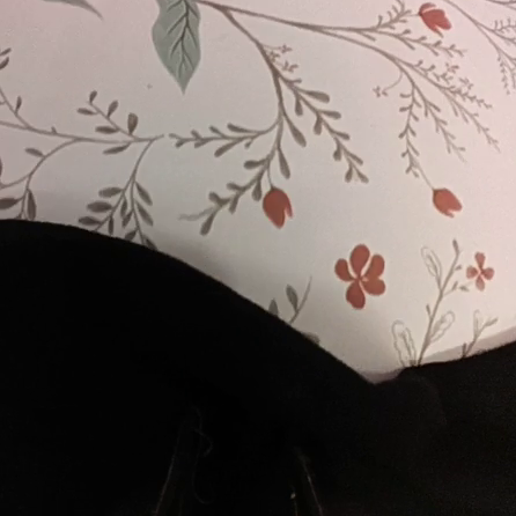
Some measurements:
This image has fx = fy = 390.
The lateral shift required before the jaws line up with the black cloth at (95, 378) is 4 centimeters to the left.
